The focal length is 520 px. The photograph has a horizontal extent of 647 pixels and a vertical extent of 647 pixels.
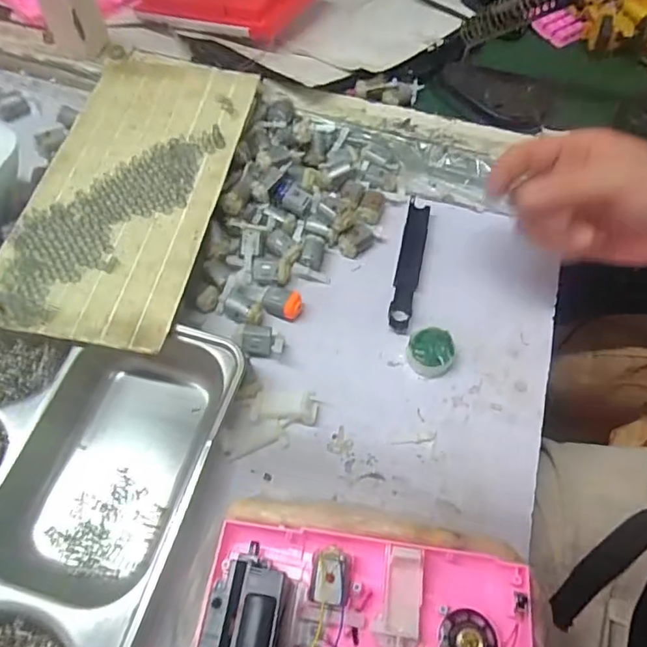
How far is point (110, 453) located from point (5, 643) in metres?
0.110

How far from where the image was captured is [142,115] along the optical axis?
0.426 meters

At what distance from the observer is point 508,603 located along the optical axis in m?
0.261

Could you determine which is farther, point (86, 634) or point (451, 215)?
point (451, 215)

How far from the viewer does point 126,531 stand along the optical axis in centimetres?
31.2

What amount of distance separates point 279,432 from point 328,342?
0.077m

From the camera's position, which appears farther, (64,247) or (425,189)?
(425,189)

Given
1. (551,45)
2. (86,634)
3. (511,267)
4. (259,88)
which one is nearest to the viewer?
(86,634)

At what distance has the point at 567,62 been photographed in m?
0.547

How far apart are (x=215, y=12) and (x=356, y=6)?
0.179 meters

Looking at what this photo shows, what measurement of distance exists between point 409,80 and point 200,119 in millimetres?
215

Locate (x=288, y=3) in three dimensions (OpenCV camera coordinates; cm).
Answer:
(-3.6, -32.7, 52.8)

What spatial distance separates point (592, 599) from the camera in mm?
351

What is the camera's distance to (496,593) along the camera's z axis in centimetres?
26.4

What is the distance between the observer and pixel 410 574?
0.881 feet

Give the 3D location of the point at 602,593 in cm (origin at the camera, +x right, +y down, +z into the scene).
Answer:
(18.9, 18.3, 35.0)

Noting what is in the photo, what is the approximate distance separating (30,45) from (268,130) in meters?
0.272

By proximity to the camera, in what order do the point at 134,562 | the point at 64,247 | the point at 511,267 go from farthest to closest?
the point at 511,267, the point at 64,247, the point at 134,562

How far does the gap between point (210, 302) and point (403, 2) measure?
0.446 meters

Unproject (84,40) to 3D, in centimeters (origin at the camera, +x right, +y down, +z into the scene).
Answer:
(-22.4, -26.6, 48.6)

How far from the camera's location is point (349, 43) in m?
0.535

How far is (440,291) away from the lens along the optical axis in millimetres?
406

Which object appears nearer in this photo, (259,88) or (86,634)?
(86,634)
